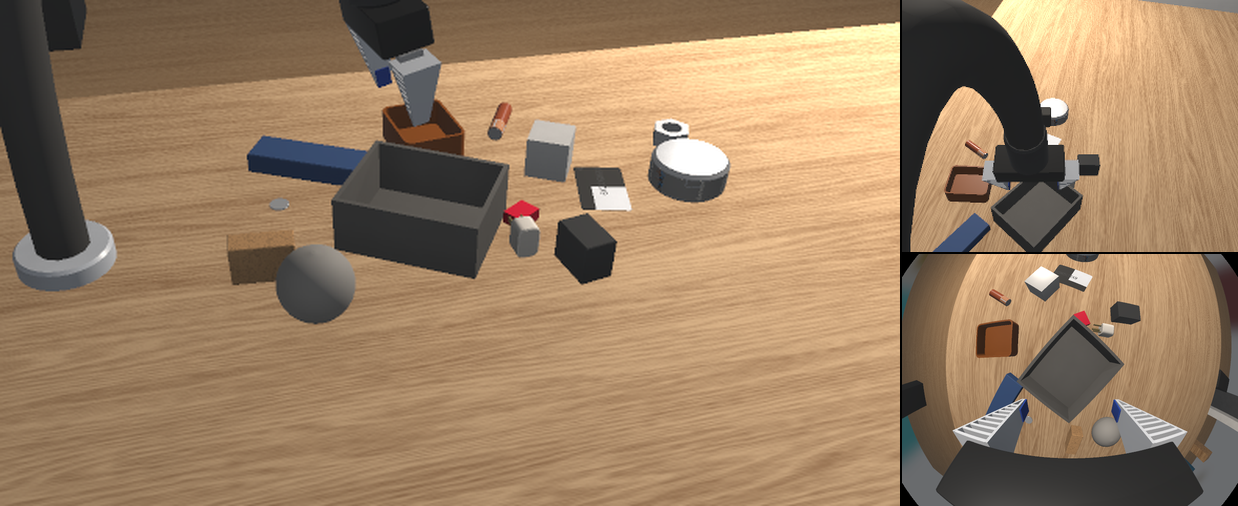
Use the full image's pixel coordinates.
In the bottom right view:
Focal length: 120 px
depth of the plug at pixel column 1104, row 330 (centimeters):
20.7
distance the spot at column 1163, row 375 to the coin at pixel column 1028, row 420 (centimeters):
37.4
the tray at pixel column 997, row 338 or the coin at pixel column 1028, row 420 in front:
tray
